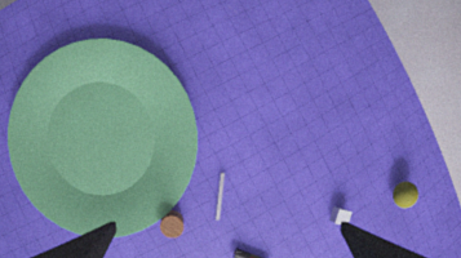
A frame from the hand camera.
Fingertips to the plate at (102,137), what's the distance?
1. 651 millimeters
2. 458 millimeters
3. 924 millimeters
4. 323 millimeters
4.

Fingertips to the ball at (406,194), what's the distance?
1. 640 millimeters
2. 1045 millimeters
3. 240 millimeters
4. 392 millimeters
4.

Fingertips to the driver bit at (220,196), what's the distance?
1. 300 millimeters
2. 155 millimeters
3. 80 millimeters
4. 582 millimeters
1.

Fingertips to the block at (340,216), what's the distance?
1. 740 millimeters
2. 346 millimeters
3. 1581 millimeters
2.

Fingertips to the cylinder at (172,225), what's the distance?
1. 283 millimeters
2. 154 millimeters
1.

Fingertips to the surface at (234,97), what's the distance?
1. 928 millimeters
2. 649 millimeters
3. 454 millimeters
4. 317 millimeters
4.

